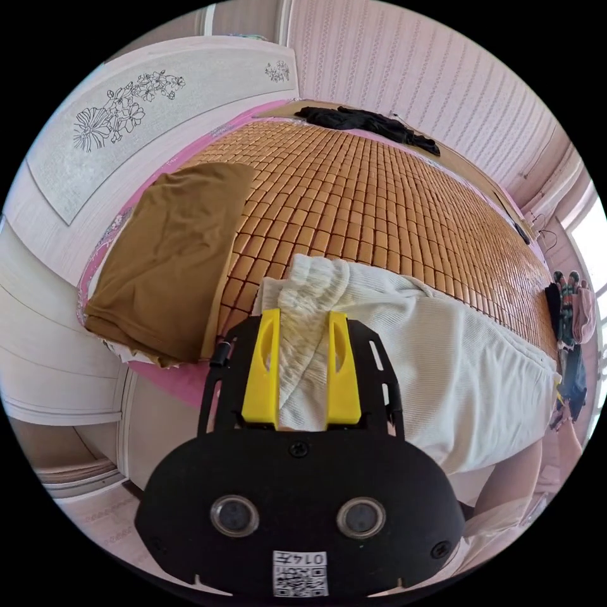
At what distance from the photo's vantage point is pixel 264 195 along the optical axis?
32.5cm

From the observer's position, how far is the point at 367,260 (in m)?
0.276

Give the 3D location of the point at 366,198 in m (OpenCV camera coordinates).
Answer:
(0.139, -0.251, 0.344)

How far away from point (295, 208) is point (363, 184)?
210 mm

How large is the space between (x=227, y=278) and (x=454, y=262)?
17.87 inches

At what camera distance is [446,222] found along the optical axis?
356 millimetres

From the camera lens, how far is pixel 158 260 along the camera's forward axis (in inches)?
7.81

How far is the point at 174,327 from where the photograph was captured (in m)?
0.185

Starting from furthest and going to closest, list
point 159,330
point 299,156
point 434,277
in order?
point 299,156, point 434,277, point 159,330

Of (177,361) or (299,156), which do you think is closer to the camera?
(177,361)

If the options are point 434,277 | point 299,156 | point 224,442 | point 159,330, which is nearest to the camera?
point 224,442

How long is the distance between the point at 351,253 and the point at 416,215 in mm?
246

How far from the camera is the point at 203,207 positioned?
8.93 inches

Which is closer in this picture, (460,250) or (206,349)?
(206,349)

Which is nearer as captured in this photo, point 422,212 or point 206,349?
point 206,349

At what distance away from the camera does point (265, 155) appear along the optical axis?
0.392 m

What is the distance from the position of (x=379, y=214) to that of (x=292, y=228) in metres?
0.191

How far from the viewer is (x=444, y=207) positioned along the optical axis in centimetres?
38.6

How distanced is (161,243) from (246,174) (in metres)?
0.190

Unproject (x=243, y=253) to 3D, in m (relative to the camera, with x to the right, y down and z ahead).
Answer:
(-0.100, -0.092, 0.270)

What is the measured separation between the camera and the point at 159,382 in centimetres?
21.4

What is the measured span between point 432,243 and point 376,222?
0.452 feet

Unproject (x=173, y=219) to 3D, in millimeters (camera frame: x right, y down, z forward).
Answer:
(-214, -148, 220)
